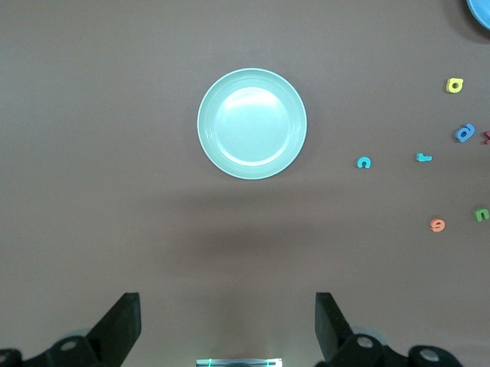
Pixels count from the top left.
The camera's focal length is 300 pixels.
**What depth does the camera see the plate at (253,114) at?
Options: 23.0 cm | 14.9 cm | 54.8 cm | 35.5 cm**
54.8 cm

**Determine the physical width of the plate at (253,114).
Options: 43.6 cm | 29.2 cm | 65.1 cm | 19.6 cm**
19.6 cm

